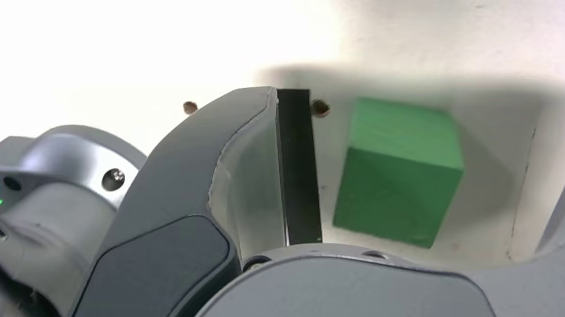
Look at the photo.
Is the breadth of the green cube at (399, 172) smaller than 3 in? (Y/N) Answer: Y
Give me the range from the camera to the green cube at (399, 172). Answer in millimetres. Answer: 136 mm
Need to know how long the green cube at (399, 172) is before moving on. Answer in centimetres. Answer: 5.5 cm
